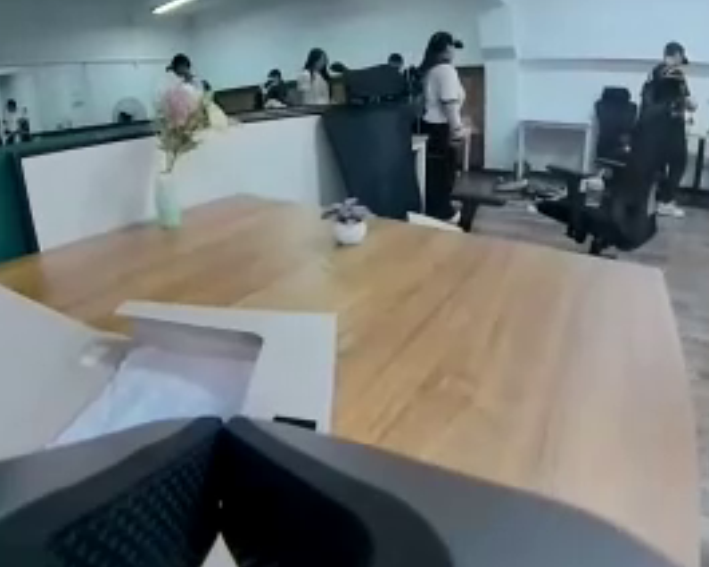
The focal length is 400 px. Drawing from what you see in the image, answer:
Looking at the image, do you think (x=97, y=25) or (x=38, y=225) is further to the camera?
(x=97, y=25)

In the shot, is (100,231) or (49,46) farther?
(49,46)

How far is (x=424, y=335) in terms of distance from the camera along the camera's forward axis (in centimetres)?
49.0

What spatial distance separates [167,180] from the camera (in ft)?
2.518

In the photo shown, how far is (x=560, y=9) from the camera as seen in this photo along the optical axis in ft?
12.873

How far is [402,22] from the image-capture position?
458.7 cm

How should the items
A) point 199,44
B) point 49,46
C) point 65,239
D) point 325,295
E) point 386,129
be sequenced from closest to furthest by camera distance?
1. point 325,295
2. point 65,239
3. point 386,129
4. point 49,46
5. point 199,44

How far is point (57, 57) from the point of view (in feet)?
14.135

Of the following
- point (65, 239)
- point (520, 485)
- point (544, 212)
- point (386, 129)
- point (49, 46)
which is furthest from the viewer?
point (49, 46)

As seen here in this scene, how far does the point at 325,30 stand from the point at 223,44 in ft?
5.939

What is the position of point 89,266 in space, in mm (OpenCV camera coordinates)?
(-457, -19, 603)

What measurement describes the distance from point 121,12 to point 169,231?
651.6cm

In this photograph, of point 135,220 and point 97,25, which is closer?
point 135,220

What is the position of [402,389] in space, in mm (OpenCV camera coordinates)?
(48, 102, 404)

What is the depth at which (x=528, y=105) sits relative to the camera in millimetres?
4633

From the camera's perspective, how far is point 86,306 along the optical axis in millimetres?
488

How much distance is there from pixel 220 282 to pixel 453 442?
0.398 meters

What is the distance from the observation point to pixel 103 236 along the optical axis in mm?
738

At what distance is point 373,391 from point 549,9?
17.213 feet

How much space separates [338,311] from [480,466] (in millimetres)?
265

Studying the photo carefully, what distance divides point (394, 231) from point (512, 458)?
0.550 meters

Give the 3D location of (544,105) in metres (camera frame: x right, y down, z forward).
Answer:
(2.344, -1.995, 4.554)

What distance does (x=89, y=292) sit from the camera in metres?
0.521
